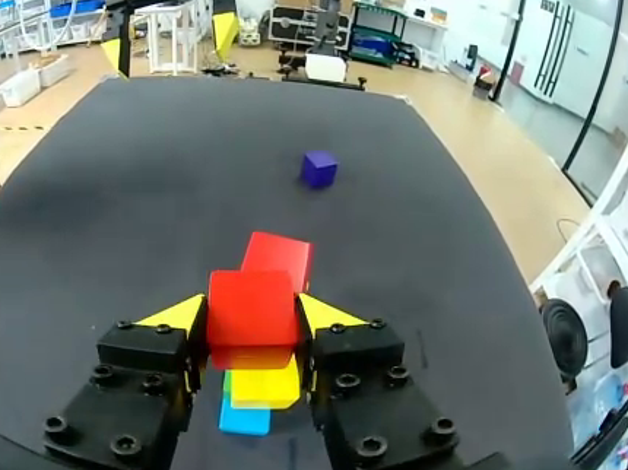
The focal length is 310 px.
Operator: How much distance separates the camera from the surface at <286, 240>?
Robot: Approximately 14.5 cm
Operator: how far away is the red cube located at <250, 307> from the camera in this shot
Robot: Approximately 9.8 cm
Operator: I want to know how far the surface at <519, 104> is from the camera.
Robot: Approximately 319.9 cm
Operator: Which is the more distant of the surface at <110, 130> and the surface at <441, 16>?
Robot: The surface at <441, 16>
